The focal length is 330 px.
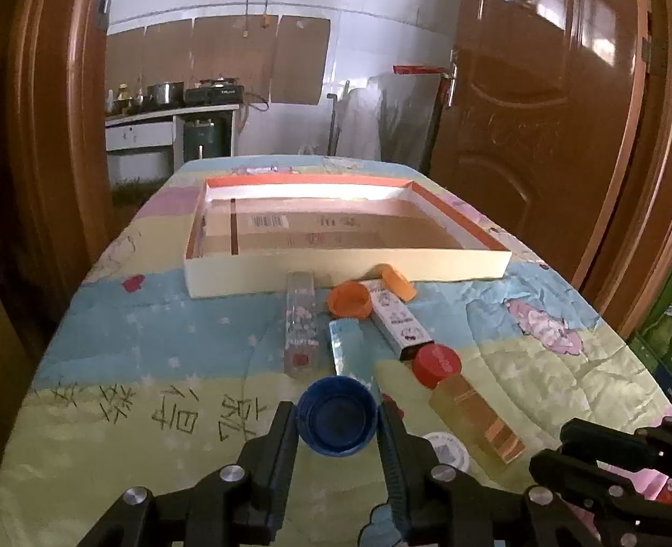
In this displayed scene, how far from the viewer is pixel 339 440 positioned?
4.13 inches

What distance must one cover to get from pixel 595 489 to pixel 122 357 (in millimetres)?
258

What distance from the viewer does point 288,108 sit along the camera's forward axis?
1987 millimetres

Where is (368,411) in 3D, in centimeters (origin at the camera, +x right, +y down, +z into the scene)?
(1.2, 4.9, 10.9)

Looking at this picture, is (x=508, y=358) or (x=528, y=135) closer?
(x=508, y=358)

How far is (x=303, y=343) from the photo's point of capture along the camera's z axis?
0.586 ft

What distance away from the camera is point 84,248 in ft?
0.83

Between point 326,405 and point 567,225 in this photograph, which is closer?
point 326,405

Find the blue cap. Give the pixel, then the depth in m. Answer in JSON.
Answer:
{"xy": [337, 417], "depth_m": 0.108}

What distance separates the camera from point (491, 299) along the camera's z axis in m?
0.28

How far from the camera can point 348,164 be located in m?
0.69

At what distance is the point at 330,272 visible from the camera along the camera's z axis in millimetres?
251

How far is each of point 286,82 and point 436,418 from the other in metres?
2.26

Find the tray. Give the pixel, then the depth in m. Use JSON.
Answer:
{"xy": [342, 270], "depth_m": 0.254}

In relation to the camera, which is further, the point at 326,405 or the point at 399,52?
the point at 399,52

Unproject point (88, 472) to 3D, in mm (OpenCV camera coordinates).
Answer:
(-121, 88, 100)

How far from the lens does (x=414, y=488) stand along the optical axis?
0.223ft

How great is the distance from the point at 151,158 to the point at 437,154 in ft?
5.41

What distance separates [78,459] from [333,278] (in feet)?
0.70
